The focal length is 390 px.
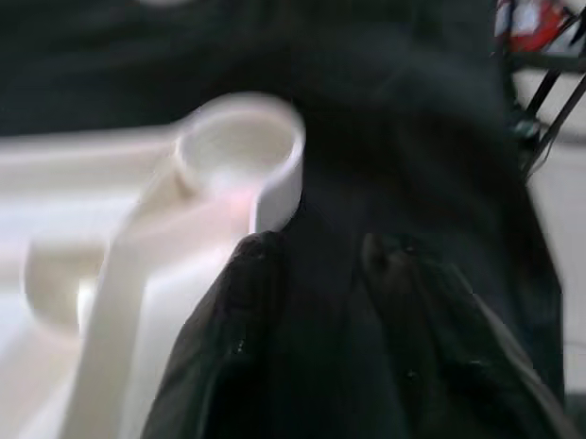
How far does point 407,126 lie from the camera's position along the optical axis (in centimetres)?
17.7

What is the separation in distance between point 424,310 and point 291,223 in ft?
0.294

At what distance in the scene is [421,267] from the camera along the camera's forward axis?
0.072m

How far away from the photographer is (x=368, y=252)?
9.6 centimetres

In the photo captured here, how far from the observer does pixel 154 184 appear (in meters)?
0.141

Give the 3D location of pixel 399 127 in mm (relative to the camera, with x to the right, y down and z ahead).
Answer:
(50, -44, 177)

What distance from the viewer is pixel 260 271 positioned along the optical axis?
7.6cm

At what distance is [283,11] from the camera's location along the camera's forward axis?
0.255 meters

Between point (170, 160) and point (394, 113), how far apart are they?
0.109 m

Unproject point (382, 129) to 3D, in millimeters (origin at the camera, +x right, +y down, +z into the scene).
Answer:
(42, -43, 176)

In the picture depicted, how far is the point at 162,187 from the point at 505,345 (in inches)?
4.76

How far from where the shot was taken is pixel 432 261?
7.5cm

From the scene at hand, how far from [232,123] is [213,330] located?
108 millimetres

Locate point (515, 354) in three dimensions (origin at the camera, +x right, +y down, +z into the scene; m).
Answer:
(0.035, 0.021, 0.058)

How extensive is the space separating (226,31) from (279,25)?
0.035 m

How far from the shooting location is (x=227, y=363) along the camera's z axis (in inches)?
2.26

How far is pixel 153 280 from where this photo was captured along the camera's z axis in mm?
137
